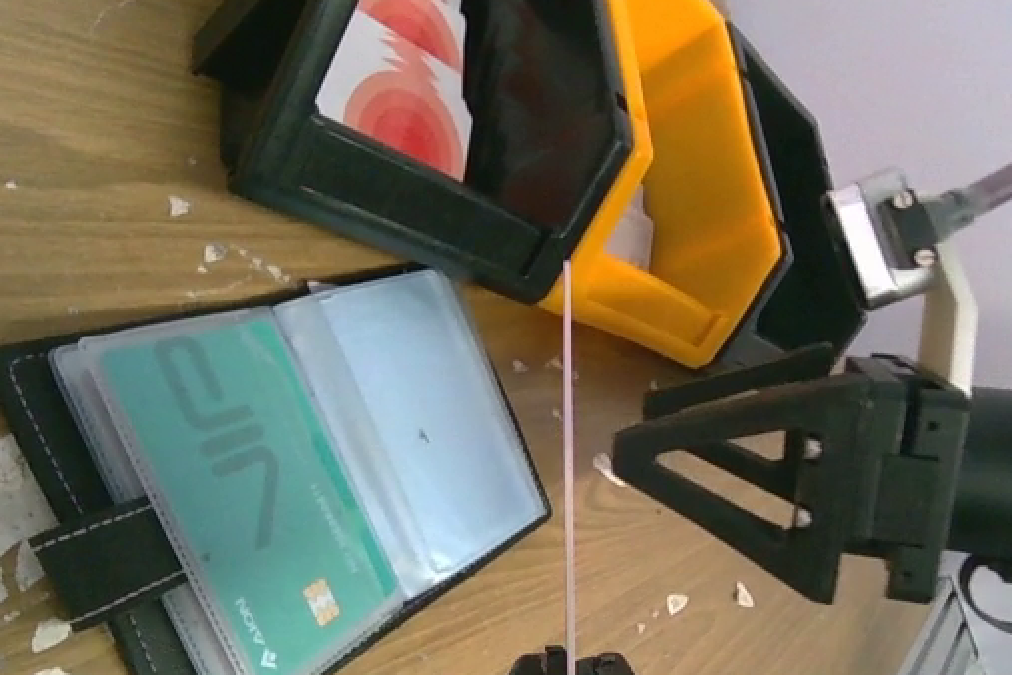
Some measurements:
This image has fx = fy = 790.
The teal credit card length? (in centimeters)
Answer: 9.3
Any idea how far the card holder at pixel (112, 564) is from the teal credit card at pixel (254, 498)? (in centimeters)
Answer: 3.7
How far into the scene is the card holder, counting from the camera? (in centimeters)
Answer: 16.4
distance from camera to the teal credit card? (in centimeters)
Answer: 19.5
